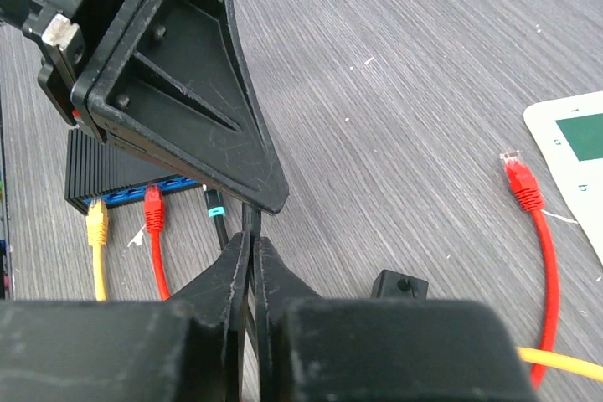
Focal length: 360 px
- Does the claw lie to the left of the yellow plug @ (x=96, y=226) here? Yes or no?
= no
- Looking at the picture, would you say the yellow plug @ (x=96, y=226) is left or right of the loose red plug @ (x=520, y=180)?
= left
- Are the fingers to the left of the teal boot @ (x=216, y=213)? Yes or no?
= no
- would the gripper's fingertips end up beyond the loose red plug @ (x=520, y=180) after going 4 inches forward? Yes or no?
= yes
